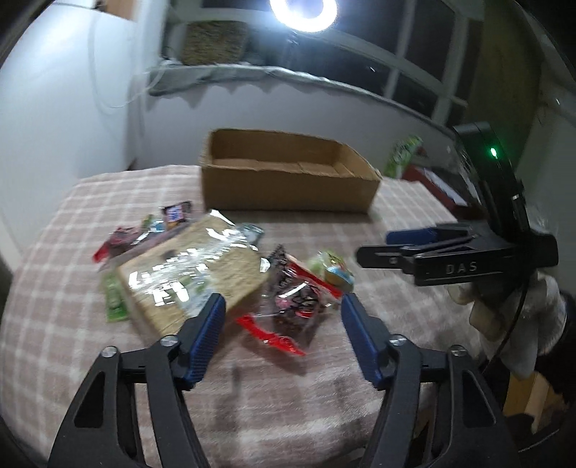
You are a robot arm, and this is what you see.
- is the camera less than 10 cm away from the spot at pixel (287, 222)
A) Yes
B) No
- B) No
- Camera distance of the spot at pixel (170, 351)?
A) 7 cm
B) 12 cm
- A) 7 cm
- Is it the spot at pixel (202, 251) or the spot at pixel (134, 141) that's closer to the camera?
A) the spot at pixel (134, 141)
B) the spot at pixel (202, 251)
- B) the spot at pixel (202, 251)
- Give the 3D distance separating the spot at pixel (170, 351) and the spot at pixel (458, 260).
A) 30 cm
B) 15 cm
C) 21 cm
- B) 15 cm
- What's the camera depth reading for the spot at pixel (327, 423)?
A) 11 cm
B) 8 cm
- A) 11 cm
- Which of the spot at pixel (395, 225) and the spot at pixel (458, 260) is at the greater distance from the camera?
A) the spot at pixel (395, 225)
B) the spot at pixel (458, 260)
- A) the spot at pixel (395, 225)
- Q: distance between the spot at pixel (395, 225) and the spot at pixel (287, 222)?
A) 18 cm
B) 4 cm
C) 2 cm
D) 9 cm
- A) 18 cm
